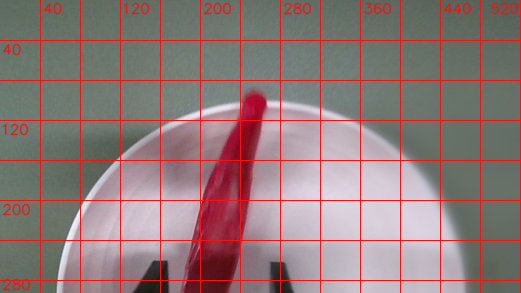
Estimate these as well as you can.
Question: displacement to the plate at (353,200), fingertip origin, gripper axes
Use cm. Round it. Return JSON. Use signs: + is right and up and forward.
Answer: {"right_cm": 7, "up_cm": 3, "forward_cm": 2}

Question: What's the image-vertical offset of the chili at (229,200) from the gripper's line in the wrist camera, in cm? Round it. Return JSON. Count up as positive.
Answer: {"up_cm": 4}

